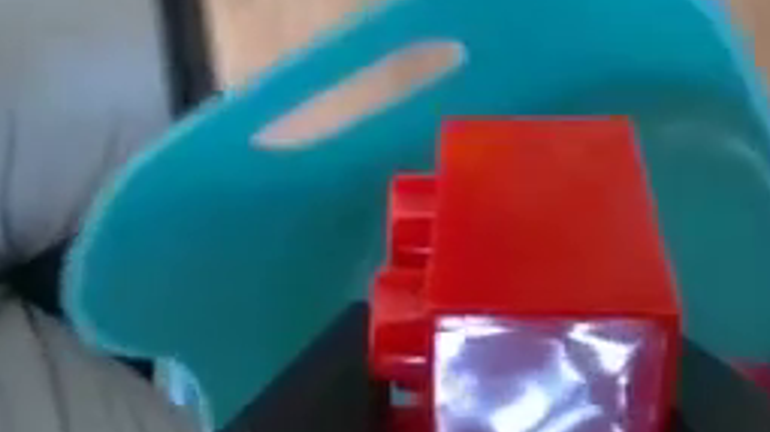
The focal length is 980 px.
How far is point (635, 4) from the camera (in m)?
0.154
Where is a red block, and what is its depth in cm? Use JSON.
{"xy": [526, 327], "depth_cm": 7.2}
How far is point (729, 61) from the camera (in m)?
0.128
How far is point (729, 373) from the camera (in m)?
0.084
